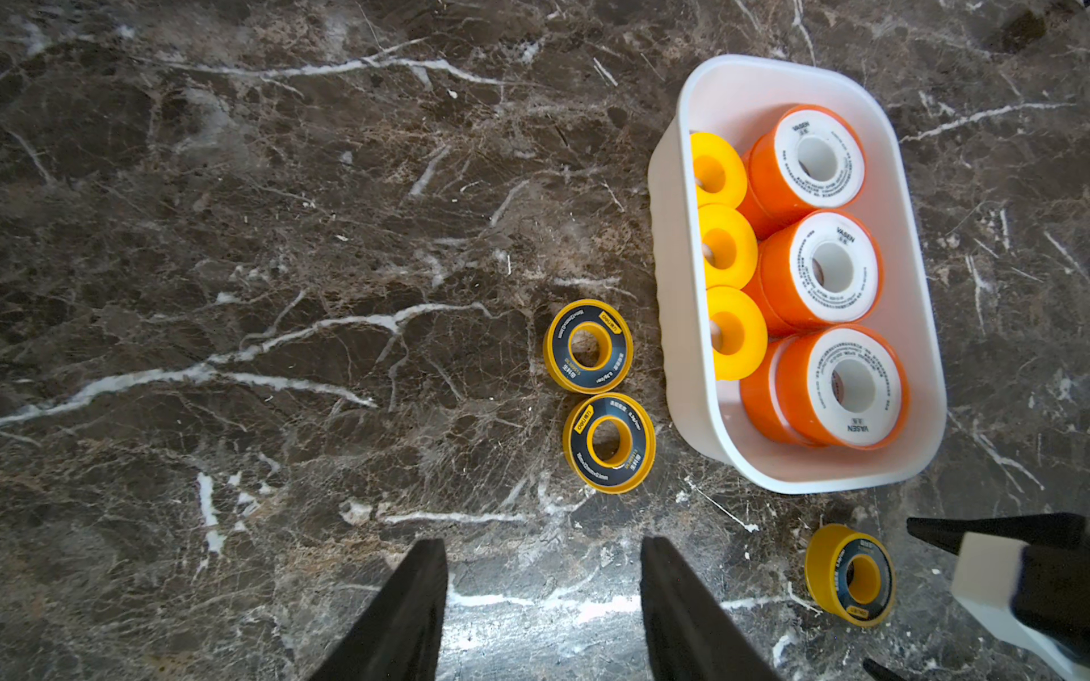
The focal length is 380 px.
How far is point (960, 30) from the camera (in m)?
0.39
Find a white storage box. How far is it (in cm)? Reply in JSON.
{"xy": [740, 93], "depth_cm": 26.0}
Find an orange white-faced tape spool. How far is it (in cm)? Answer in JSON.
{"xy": [804, 164], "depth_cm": 27.6}
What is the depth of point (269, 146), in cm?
23.2
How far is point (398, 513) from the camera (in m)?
0.22
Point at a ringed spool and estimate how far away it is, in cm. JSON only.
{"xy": [849, 566], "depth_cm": 26.1}
